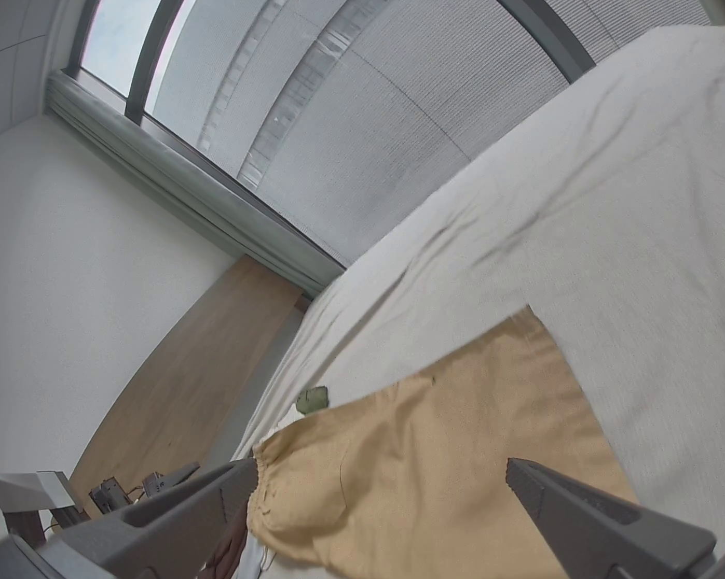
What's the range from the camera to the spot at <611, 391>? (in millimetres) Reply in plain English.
The distance from the camera to the spot at <611, 391> is 131 mm.
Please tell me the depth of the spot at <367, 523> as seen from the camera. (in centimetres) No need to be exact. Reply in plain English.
The depth of the spot at <367, 523> is 20 cm.
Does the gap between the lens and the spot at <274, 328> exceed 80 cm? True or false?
true
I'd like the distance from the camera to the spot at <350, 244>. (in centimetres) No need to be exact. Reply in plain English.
The distance from the camera to the spot at <350, 244> is 139 cm.
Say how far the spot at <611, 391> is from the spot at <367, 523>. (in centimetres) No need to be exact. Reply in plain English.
Between the spot at <611, 391> and the spot at <367, 523>, the distance is 24 cm.
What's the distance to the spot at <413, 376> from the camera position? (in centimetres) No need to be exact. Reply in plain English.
The spot at <413, 376> sits 33 cm from the camera.
